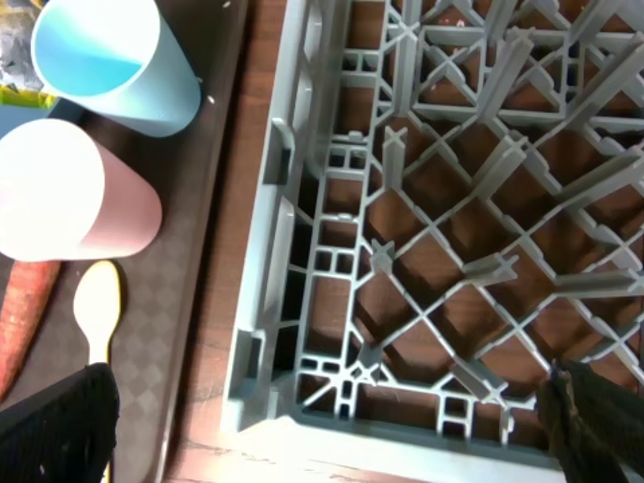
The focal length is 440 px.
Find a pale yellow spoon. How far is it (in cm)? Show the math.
Pixel: (99, 289)
Edges: (75, 313), (120, 313)
Apparent size = 120 - 75 = 45 px
Physical size: about 3.2 cm
Distance = focal length * physical size / apparent size = 440 * 3.2 / 45 = 31.3 cm
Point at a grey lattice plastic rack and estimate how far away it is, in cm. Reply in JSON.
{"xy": [475, 66], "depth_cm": 28.6}
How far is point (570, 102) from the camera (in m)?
0.261
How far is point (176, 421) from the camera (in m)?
0.287
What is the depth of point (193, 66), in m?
0.321
